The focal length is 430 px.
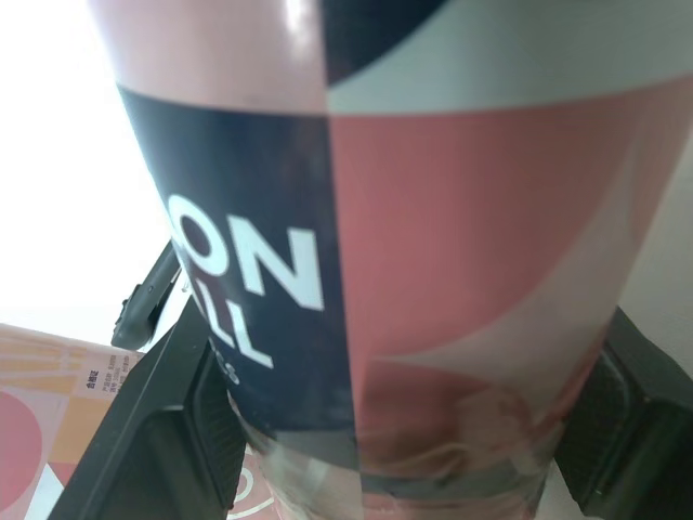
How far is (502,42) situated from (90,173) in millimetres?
580

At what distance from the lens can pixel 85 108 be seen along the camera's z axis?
0.498 meters

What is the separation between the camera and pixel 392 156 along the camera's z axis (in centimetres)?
3.9

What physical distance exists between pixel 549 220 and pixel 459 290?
1.2 centimetres

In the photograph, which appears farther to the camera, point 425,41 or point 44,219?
point 44,219

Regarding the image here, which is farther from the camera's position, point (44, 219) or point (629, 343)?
point (44, 219)

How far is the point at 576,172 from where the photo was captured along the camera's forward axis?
0.137 feet

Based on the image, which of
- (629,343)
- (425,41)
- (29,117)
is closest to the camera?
(425,41)

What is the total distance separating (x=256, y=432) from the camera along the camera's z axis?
0.063 m

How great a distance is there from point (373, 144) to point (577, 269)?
0.094ft

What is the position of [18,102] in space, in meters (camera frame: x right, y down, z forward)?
(-0.363, -0.171, 0.472)

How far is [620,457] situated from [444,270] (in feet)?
0.138

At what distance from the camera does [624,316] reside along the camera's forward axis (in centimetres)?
7.1

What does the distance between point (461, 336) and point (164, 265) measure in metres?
0.509

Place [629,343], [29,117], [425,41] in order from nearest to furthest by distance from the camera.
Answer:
[425,41] < [629,343] < [29,117]

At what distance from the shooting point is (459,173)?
40 millimetres

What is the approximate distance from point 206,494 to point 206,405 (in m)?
0.015

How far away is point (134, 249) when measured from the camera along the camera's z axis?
0.548 metres

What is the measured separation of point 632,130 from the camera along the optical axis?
0.136 ft

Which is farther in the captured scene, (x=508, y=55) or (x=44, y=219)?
(x=44, y=219)

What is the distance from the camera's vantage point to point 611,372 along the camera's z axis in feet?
0.201

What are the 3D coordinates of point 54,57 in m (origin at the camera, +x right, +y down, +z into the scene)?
(-0.328, -0.223, 0.478)

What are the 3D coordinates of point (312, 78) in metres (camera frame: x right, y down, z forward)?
(-0.003, -0.015, 0.036)
